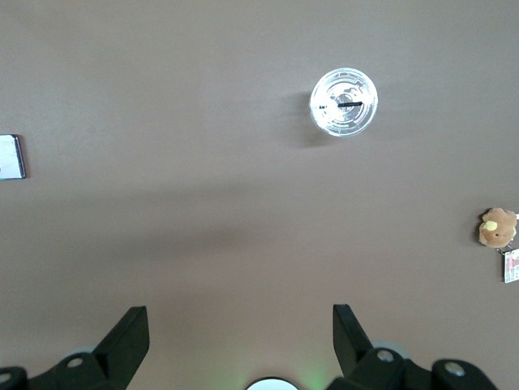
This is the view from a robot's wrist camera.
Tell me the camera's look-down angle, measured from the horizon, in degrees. Approx. 79°
